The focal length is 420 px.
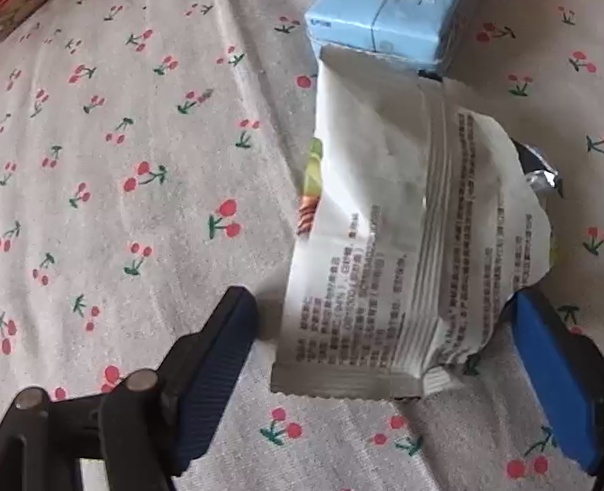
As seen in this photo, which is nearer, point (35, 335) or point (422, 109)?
point (422, 109)

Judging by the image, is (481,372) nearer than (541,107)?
Yes

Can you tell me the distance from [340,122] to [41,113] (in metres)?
0.17

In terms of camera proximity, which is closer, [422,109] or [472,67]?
[422,109]

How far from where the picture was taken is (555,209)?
0.12 m

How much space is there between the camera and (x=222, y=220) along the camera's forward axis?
138 millimetres

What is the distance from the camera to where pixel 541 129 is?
0.13m

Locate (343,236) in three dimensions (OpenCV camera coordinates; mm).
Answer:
(10, -2, 105)

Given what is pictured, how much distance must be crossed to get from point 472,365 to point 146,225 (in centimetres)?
11.5

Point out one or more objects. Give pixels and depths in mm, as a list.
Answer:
- torn white snack wrapper (401,249): 102 mm
- cherry-print tablecloth (57,180): 161 mm

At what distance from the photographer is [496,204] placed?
0.11m

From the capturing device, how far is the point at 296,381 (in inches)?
4.28

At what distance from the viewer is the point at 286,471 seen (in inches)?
4.30

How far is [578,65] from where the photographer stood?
0.14 meters

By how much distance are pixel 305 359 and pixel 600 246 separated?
9.9 centimetres

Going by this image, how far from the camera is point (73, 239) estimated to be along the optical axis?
14.9 cm

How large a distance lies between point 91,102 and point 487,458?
8.12 inches

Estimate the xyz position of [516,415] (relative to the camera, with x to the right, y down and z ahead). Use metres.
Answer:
(0.058, 0.051, 0.102)
